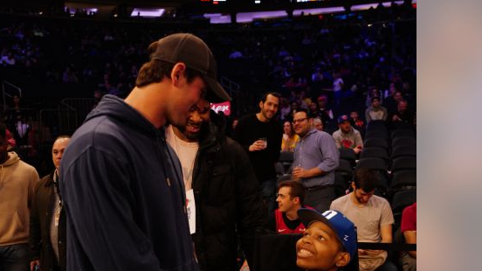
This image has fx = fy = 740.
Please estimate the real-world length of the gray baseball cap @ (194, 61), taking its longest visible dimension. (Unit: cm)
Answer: 29.1 cm
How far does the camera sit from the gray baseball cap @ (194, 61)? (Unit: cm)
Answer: 246.0 cm
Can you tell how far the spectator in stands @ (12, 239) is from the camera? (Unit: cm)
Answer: 497.7 cm
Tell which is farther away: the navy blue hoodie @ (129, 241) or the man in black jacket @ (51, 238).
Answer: the man in black jacket
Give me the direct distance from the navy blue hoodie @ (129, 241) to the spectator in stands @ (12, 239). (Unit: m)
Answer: 2.956 m
